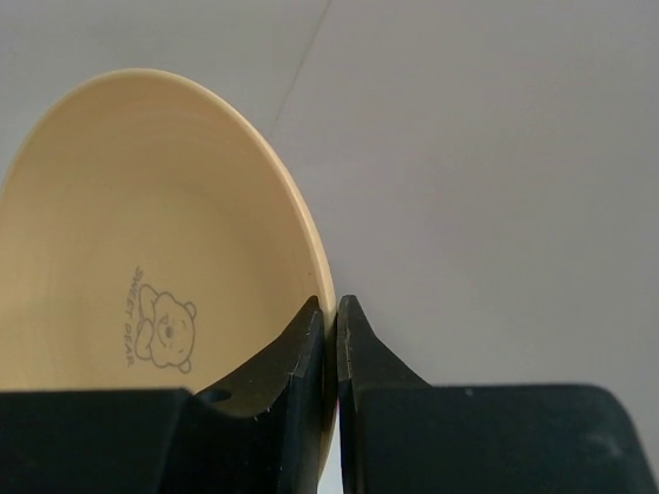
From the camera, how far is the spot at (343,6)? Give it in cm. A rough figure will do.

From the viewpoint of this photo, the spot at (343,6) is 47 centimetres away.

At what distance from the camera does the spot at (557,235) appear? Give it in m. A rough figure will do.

The z-distance from the camera to the spot at (557,235) is 0.41 metres.

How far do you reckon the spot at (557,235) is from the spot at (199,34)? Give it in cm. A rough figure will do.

Straight-line distance, the spot at (557,235) to the spot at (199,34): 37 centimetres.

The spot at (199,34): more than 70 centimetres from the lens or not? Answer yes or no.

No

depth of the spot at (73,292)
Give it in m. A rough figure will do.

The distance between the lens and the spot at (73,292) is 0.22 metres.

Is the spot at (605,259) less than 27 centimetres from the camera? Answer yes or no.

No

